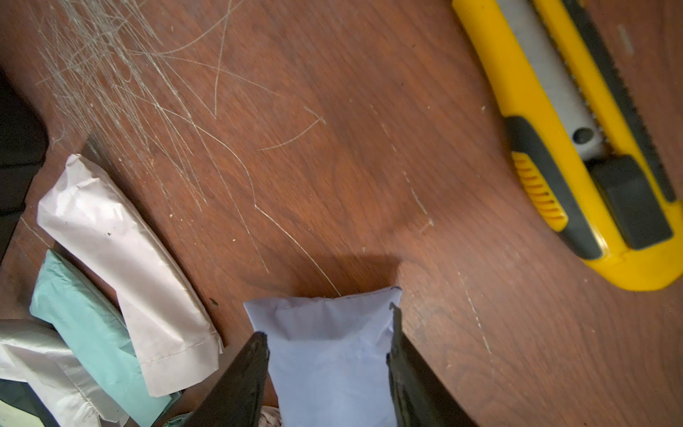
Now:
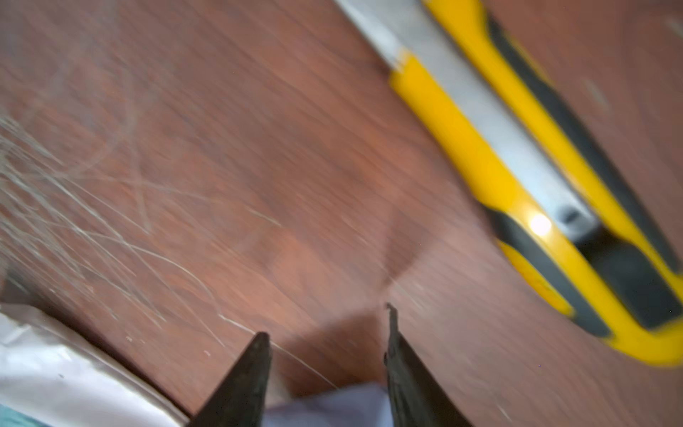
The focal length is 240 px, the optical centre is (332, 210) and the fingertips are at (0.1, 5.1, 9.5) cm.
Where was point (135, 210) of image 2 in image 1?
[209, 93]
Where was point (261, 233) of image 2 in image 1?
[310, 130]
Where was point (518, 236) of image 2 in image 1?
[532, 144]
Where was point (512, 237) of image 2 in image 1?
[526, 147]
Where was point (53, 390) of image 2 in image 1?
[100, 243]
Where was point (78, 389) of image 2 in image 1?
[119, 248]
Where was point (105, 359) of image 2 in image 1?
[147, 228]
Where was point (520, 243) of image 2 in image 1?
[532, 148]
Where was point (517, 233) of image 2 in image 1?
[532, 141]
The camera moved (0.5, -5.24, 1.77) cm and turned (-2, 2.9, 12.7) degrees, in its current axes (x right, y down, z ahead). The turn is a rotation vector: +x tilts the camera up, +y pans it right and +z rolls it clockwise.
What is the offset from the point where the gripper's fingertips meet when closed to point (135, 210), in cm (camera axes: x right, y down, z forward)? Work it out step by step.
Same point in image 1: (209, 93)
Lens distortion: small, but non-square pixels can throw off triangulation
Depth by eye ≈ 12.2 cm
Right of the camera = (x − centre x) × depth ÷ focal length = (135 − 332) × 12.2 ÷ 240 = -10.0 cm
Down from the camera = (y − centre y) × depth ÷ focal length = (210 − 210) × 12.2 ÷ 240 = 0.0 cm
Offset = (right, down, depth) − fingertips = (-10.0, 0.0, 12.2) − (0.1, 5.1, 9.5) = (-10.1, -5.1, 2.7) cm
Between the fingers? no
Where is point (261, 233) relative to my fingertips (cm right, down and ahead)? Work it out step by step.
Same point in image 1: (310, 130)
Lens distortion: small
With the camera's turn undone = (310, 130) rotated by (2, -2.9, -12.7) degrees = (279, 128)
Disparity in y = 128 − 233 = -105 px
Pixels from centre = 128 − 210 = -82 px
Depth = (focal length × move down − pixels from centre × move ahead) ÷ disparity = (240 × (-5.24) − (-82) × 1.77) ÷ (-105) = (-1257.6 − (-145.14)) ÷ (-105) = -1112.46 ÷ (-105) = 10.6 cm
Right of the camera = (x − centre x) × depth ÷ focal length = (261 − 332) × 10.6 ÷ 240 = -3.1 cm
Down from the camera = (y − centre y) × depth ÷ focal length = (233 − 210) × 10.6 ÷ 240 = 1.0 cm
Offset = (right, down, depth) − fingertips = (-3.1, 1.0, 10.6) − (0.1, 5.1, 9.5) = (-3.2, -4.1, 1.1) cm
Between the fingers? no
